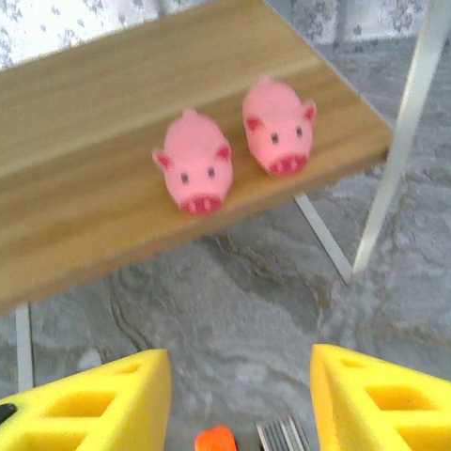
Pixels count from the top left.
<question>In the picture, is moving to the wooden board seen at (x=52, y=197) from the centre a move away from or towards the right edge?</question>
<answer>away from</answer>
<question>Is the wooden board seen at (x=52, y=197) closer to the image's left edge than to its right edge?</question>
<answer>yes</answer>
